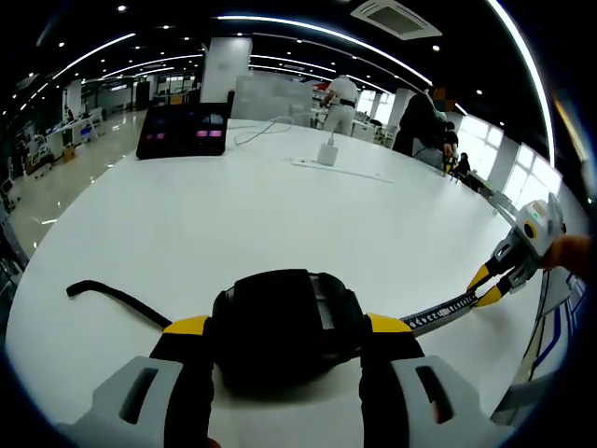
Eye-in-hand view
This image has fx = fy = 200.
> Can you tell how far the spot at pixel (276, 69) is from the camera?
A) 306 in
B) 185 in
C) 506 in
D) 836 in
B
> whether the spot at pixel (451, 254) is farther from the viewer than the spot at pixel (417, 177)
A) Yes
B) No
B
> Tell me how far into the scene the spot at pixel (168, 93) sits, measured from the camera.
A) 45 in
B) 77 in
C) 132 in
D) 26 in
C
